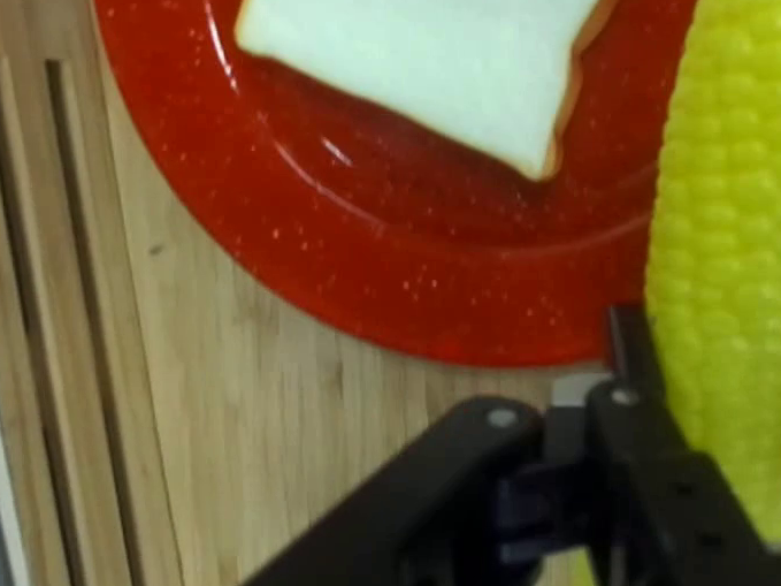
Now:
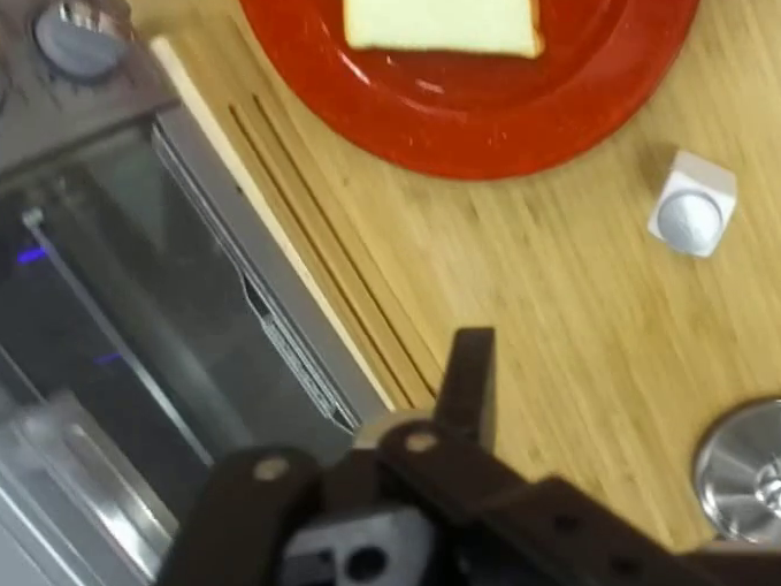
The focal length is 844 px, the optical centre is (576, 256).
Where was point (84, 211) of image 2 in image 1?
out of view
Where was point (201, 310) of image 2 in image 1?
out of view
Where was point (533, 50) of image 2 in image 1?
[538, 166]
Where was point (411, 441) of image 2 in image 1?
on the gripper
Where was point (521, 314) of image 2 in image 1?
hidden
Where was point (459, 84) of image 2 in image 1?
[393, 173]
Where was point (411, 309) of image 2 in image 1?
[178, 487]
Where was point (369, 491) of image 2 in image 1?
on the gripper
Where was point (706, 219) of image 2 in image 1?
out of view
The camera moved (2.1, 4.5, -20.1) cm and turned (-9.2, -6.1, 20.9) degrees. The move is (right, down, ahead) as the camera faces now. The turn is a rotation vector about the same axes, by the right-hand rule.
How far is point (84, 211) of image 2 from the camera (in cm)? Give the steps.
Same point in image 1: out of view, so can't triangulate
Depth by eye ~ 41.2 cm
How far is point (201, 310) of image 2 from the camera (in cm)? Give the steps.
Same point in image 1: out of view, so can't triangulate
Depth by eye ~ 45.2 cm
